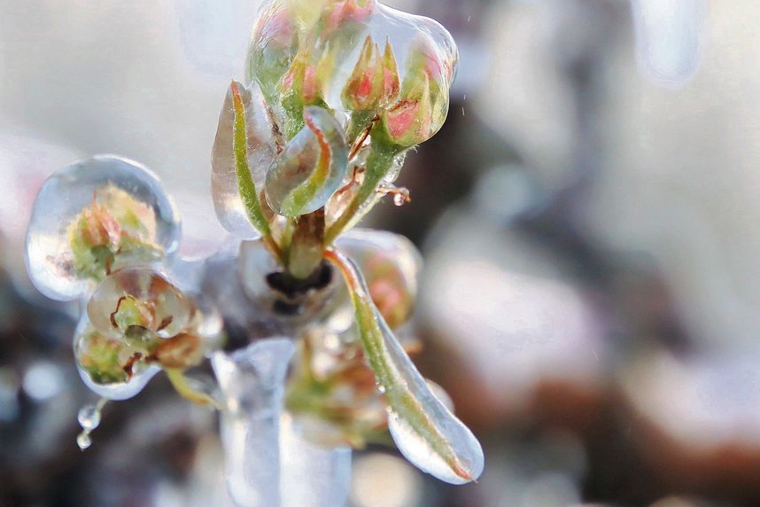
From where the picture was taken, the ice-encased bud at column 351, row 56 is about 14cm away.
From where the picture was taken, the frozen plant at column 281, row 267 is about 16cm away.
